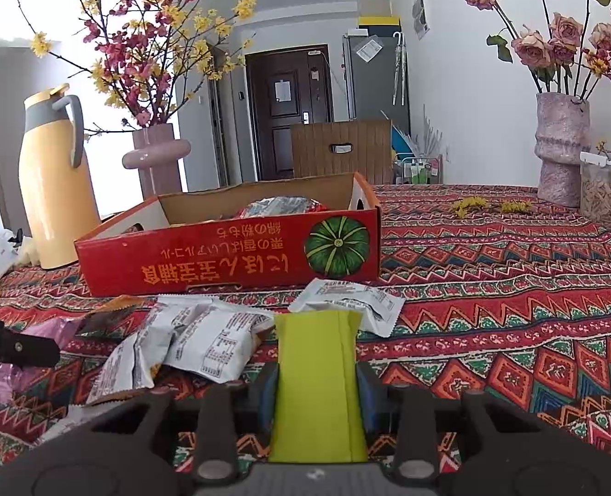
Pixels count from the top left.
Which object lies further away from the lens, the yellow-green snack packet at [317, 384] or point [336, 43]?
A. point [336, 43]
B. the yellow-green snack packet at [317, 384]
A
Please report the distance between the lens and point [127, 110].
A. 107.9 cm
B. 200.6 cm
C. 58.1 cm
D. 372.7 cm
C
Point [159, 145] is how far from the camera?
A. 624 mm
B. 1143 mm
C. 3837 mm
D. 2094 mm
A
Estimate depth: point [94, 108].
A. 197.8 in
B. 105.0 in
B
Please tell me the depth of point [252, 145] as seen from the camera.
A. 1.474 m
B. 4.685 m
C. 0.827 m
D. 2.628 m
B
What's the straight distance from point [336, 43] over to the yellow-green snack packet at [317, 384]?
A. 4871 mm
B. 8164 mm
A
